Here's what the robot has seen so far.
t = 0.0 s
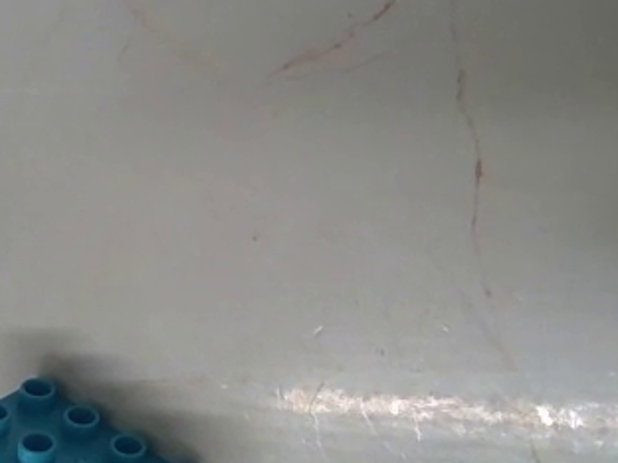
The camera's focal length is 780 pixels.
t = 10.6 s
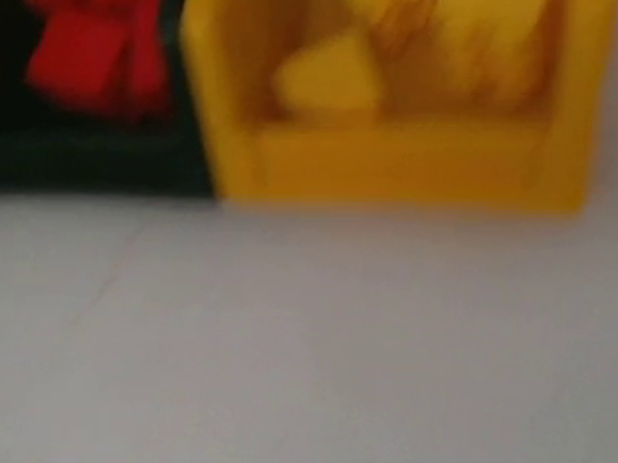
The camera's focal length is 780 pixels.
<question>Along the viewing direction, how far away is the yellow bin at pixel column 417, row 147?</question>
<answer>247 millimetres</answer>
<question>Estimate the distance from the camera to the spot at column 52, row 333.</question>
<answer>315 millimetres</answer>
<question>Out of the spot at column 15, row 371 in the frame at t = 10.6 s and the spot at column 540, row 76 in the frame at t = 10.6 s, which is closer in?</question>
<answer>The spot at column 540, row 76 in the frame at t = 10.6 s</answer>
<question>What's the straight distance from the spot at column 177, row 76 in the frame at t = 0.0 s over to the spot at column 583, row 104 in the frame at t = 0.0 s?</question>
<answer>84 millimetres</answer>
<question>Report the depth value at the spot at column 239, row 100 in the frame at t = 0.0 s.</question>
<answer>165 millimetres</answer>
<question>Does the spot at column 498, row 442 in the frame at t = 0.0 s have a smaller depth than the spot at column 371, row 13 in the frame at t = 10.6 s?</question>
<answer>Yes</answer>
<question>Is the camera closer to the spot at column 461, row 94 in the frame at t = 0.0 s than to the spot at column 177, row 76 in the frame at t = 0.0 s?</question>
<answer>Yes</answer>
